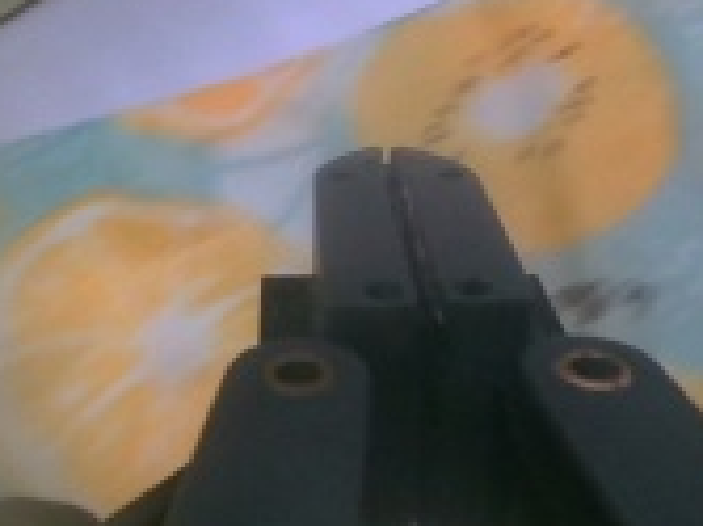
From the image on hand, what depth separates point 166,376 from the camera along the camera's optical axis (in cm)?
11.2

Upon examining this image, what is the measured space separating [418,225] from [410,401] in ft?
0.06

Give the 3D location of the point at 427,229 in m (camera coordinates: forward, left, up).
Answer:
(0.088, -0.007, 0.003)

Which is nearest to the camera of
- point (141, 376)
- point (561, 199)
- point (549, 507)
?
point (549, 507)

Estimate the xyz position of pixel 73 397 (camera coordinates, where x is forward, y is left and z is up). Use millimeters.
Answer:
(111, 34, -16)

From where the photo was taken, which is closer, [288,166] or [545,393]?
[545,393]

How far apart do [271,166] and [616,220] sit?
53mm

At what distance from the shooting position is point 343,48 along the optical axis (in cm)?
15.6

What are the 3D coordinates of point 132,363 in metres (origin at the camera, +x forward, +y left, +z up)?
(0.113, 0.027, -0.012)

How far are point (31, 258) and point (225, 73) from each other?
0.05 m

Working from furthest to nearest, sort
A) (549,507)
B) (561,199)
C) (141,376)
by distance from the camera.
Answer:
(561,199)
(141,376)
(549,507)

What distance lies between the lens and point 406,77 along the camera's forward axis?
153 millimetres

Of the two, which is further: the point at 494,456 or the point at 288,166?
the point at 288,166

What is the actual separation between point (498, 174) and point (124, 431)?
7.1 cm

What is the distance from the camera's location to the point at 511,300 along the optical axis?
0.08 meters

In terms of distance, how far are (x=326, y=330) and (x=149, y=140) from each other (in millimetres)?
75

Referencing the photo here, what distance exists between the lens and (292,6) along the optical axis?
16.7 centimetres

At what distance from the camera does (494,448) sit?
0.08 m

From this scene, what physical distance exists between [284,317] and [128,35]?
98mm

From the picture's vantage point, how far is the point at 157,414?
10.8 centimetres

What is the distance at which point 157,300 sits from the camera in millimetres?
119

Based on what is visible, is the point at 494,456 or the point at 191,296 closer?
the point at 494,456

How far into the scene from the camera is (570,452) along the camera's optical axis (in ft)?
0.21
